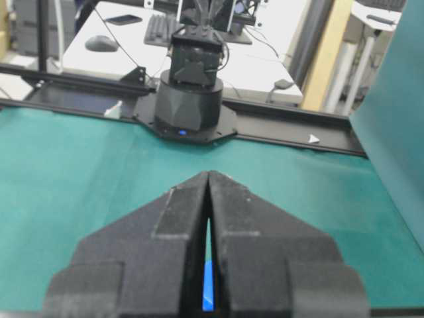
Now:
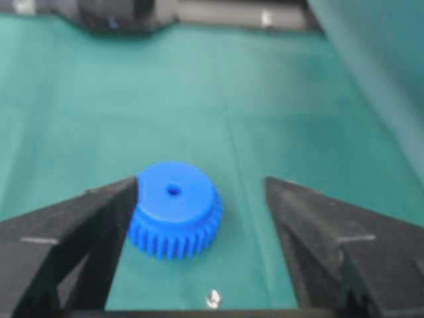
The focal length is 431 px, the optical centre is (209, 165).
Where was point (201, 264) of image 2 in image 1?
out of view
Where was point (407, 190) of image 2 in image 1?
out of view
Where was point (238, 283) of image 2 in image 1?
out of view
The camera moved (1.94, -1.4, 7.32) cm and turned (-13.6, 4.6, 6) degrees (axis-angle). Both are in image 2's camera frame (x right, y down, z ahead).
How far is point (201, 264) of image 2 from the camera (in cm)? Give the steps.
Match in image 1: out of view, so can't triangulate
Depth by eye ~ 36.0 cm
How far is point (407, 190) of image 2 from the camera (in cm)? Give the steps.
Match in image 1: out of view, so can't triangulate
Depth by eye ~ 44.2 cm
